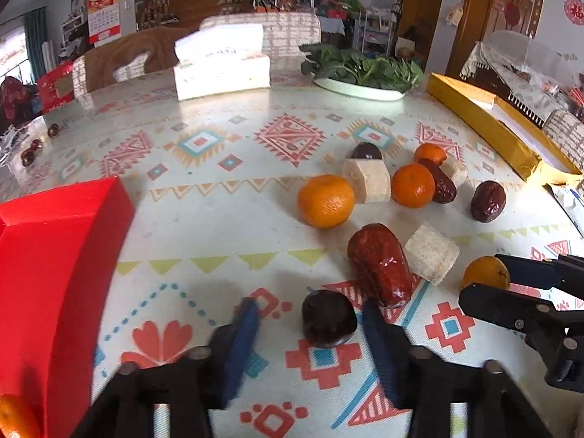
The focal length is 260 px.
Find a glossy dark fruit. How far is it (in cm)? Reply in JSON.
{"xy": [328, 313], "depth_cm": 11.0}
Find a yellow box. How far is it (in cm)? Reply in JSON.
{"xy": [459, 96], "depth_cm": 34.2}
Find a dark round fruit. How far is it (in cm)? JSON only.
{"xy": [365, 150], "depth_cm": 20.0}
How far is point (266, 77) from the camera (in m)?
0.320
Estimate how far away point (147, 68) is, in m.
0.568
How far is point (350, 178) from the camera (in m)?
0.175
